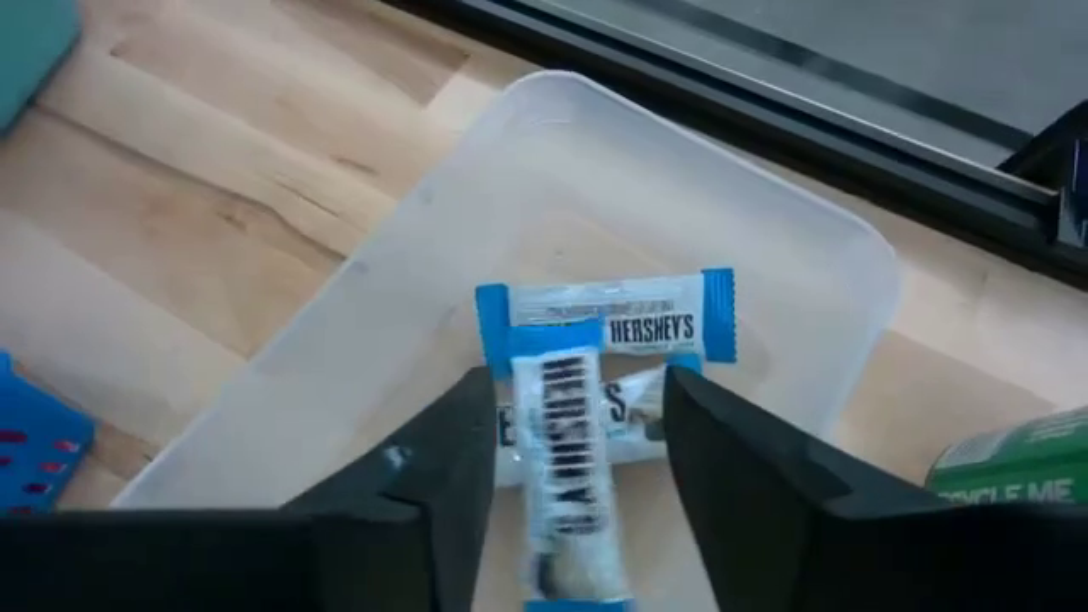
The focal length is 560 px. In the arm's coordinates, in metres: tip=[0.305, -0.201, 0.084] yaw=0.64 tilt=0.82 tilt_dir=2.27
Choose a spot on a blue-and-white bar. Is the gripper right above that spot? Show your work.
Blue-and-white bar: at (566, 459)
Spot straight below the gripper: (589, 456)
Gap right in the picture ≈ -0.007 m
Gap up in the picture ≈ -0.001 m
Picture right, in the arm's axes = (cos(yaw), sin(yaw)) = (cos(0.64), sin(0.64)) = (0.802, 0.597)
Picture up, in the arm's axes = (-sin(yaw), cos(yaw)) = (-0.597, 0.802)
Move = gap right * picture right + gap up * picture up = -0.007 * (0.802, 0.597) + (-0.001) * (-0.597, 0.802) = (-0.005, -0.005) m
Goal = tip + move = (0.305, -0.201) + (-0.005, -0.005) = (0.300, -0.206) m
Distance to move = sqrt((-0.005)^2 + (-0.005)^2) = 0.007 m
Lined up (within 0.02 m)? 0.007 < 0.02, so yes
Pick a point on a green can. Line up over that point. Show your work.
Green can: at (1020, 463)
Spot straight below the gripper: (589, 456)
Gap right in the picture ≈ 0.110 m
Gap up in the picture ≈ -0.007 m
Picture right, in the arm's axes = (cos(yaw), sin(yaw)) = (cos(0.64), sin(0.64)) = (0.802, 0.597)
Picture up, in the arm's axes = (-sin(yaw), cos(yaw)) = (-0.597, 0.802)
Move = gap right * picture right + gap up * picture up = 0.110 * (0.802, 0.597) + (-0.007) * (-0.597, 0.802) = (0.092, 0.060) m
Goal = tip + move = (0.305, -0.201) + (0.092, 0.060) = (0.397, -0.141) m
Distance to move = sqrt(0.092^2 + 0.060^2) = 0.110 m
Lined up before moving (within 0.02 m)? 0.110 >= 0.02, so no
